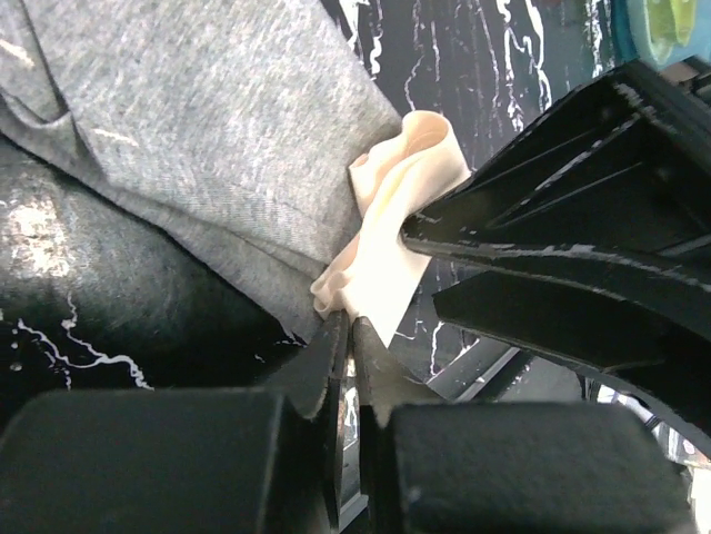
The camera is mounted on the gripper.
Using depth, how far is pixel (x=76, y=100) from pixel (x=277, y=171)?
~0.050 meters
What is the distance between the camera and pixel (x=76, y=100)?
~0.081 meters
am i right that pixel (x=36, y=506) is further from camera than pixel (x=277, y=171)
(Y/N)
N
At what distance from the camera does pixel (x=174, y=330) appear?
~0.112 meters
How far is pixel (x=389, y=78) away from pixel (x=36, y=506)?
~0.171 meters
